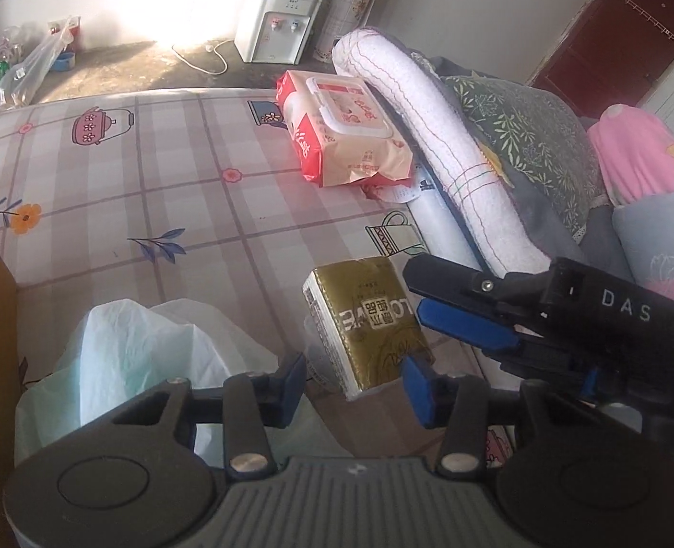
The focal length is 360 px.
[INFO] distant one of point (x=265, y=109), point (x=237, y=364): Point (x=265, y=109)
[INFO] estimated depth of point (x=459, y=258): 14 inches
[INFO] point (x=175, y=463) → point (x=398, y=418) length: 9 inches
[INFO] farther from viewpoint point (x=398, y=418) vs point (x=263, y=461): Point (x=398, y=418)
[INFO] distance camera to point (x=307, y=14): 47 inches
